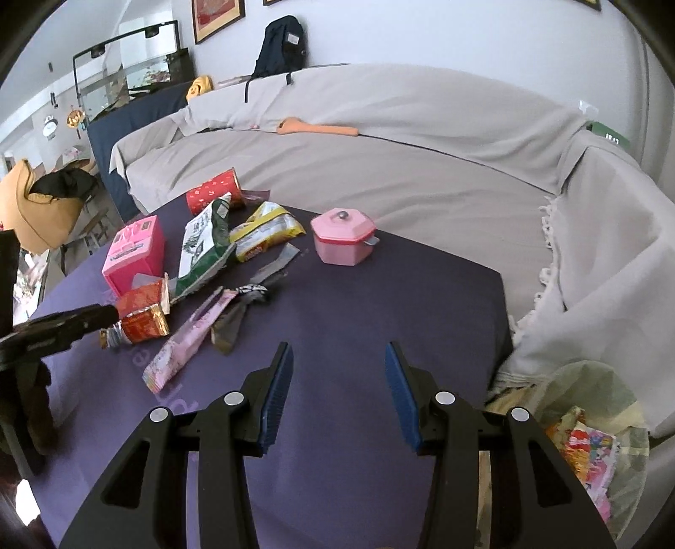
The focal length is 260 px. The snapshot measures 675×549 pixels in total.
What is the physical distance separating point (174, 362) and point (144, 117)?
2174 mm

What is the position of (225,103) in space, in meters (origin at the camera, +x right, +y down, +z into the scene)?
(-0.656, -1.047, 1.147)

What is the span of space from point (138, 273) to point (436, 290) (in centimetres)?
32.7

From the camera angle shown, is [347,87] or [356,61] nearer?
[347,87]

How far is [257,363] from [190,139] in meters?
1.500

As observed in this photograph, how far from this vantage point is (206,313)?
0.210m

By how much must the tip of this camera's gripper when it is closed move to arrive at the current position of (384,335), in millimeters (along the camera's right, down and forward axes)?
(35, 5, 75)

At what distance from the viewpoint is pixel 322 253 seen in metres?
0.272

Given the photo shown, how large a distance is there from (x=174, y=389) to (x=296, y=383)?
10.2 cm

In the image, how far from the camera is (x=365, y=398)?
0.165 m

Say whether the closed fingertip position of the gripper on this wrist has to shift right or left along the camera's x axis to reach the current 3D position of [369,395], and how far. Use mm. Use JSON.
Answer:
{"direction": "right", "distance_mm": 20}

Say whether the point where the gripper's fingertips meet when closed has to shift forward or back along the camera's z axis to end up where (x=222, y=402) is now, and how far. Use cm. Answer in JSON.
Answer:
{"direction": "back", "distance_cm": 5.7}

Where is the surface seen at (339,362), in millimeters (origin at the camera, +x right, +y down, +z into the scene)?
(1, 58, 187)

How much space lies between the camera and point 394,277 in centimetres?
25.6

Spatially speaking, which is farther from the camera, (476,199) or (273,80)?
(273,80)

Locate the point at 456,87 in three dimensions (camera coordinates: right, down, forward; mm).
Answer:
(351, -583, 554)

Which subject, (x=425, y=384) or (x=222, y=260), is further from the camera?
(x=222, y=260)

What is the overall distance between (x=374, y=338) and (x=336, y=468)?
10.4cm

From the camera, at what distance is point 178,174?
764mm

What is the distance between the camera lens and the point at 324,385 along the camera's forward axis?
17.4cm

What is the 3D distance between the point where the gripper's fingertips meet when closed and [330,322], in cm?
8.8

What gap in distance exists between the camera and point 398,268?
0.265m

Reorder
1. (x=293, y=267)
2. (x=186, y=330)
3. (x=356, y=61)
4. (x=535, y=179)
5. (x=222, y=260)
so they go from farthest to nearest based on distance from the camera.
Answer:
(x=356, y=61) > (x=535, y=179) > (x=293, y=267) > (x=222, y=260) > (x=186, y=330)

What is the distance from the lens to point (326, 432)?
0.148 meters

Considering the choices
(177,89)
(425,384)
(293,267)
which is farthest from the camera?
(177,89)

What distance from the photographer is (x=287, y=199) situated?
47.1 centimetres

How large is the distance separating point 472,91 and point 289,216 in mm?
691
